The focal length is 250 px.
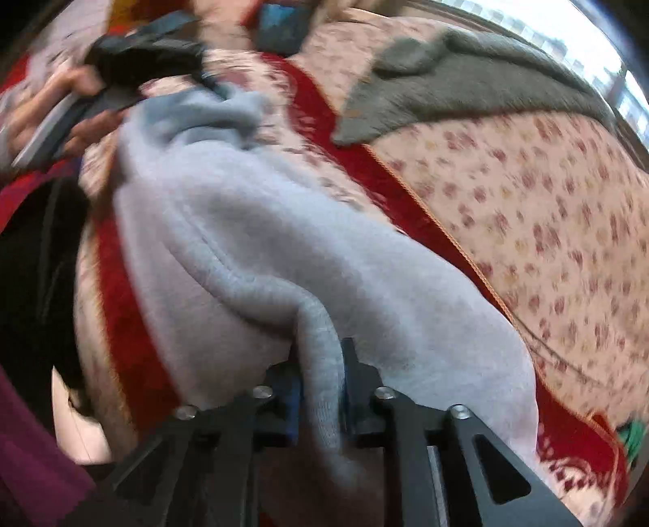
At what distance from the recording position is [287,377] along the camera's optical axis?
8.7 cm

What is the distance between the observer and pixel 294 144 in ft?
1.42

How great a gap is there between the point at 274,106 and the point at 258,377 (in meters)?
0.55

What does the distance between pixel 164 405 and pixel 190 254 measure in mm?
109

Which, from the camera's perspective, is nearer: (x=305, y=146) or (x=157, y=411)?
(x=157, y=411)

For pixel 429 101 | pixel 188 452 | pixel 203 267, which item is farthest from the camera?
pixel 429 101

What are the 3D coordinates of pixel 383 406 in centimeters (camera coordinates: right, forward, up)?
(2.0, 7.0, -4.1)

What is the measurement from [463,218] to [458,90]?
27.6 cm

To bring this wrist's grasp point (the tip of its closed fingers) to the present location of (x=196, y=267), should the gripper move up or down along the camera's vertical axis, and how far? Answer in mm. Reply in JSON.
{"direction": "up", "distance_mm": 42}

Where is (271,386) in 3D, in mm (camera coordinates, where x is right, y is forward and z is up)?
(-17, 82, -39)

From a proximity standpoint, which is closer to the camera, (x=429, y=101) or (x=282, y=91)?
(x=429, y=101)

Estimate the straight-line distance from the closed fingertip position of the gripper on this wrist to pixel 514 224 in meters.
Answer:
0.43

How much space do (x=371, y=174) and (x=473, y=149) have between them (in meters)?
0.22

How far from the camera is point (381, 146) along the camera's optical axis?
44.5cm

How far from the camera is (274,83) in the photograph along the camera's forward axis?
43.9 cm

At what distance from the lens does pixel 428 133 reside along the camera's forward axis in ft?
1.34

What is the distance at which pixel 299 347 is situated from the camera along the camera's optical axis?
9.6 cm

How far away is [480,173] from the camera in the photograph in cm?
36.5

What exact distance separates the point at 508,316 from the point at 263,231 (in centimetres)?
42.9

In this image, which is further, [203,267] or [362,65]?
[362,65]

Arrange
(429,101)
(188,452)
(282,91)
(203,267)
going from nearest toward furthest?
(188,452) → (203,267) → (429,101) → (282,91)

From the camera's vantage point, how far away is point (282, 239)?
0.12 m

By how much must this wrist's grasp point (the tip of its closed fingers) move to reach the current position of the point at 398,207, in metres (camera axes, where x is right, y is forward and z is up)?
(0.140, 0.293, 0.165)

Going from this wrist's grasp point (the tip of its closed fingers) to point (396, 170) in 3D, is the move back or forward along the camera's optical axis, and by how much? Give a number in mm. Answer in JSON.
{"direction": "forward", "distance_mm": 304}

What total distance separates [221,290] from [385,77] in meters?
0.59

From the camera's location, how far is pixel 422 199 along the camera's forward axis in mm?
413

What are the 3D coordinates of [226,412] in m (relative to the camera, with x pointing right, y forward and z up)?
(-0.029, 0.065, -0.041)
